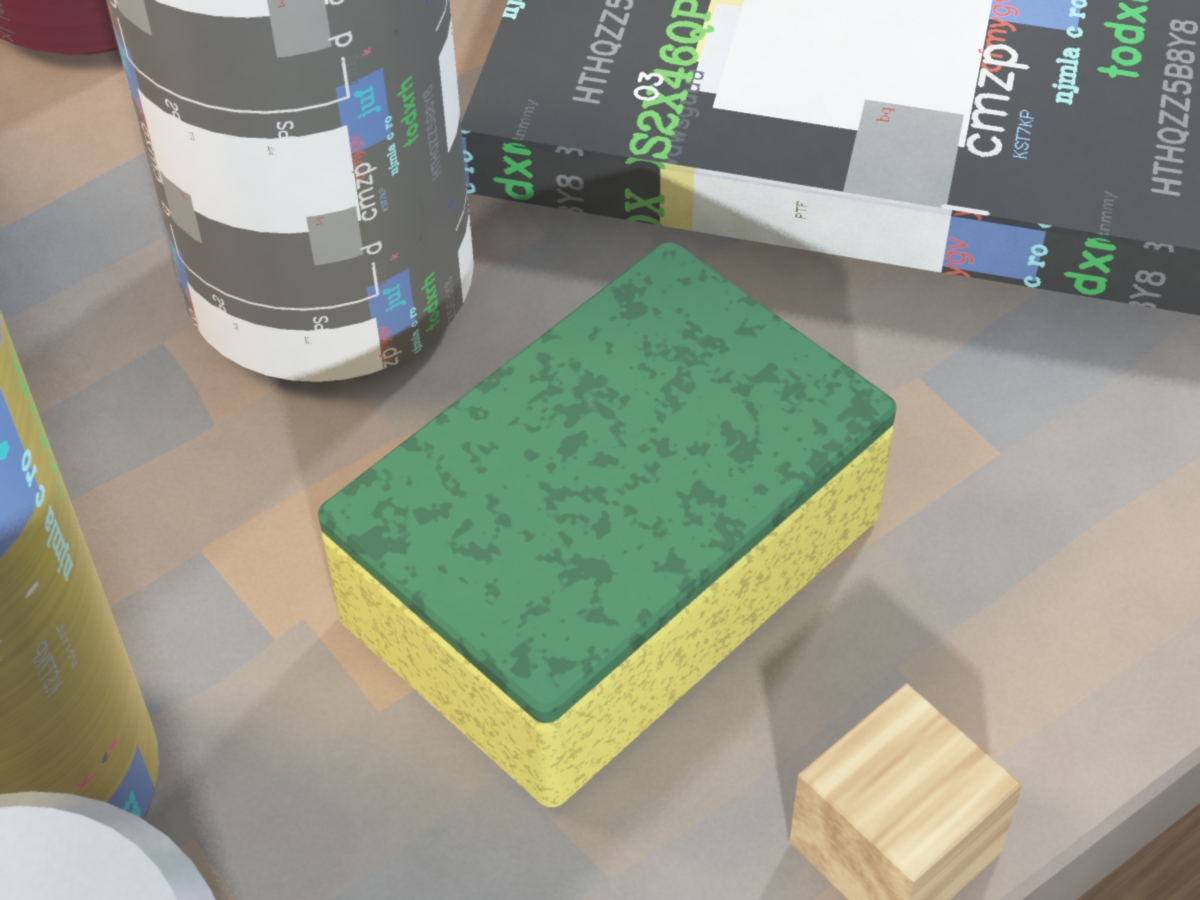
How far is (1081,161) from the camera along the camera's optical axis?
47.1 centimetres

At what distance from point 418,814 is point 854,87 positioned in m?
0.197

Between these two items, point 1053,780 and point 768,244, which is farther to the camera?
point 768,244

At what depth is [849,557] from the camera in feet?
1.417

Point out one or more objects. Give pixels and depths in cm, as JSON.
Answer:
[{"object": "cube", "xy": [903, 806], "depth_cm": 36.8}]

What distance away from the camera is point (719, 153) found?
47.4 cm

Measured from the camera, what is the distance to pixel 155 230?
48.8 cm

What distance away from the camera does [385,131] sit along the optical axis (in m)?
0.404

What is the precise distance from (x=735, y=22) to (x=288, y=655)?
0.612ft

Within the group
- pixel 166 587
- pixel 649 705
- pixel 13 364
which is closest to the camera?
pixel 13 364

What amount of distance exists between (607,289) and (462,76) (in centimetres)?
11.5

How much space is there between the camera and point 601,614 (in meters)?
0.379

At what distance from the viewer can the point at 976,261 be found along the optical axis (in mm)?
472

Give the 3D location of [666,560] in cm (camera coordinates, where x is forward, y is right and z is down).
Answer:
(38.6, 1.2, 2.0)

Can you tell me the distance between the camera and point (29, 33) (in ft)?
1.679

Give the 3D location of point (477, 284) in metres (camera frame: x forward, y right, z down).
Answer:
(0.477, -0.027, -0.037)

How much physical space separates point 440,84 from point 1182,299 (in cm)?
17.1

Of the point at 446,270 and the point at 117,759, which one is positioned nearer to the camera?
the point at 117,759
